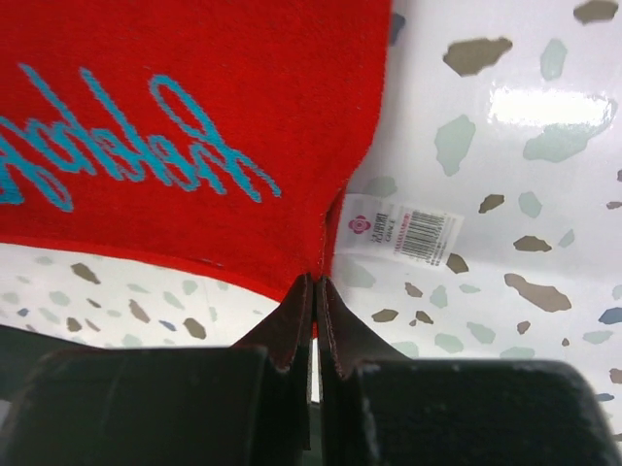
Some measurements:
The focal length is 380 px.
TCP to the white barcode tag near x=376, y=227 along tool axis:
27 millimetres
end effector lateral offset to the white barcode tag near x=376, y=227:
26 millimetres right
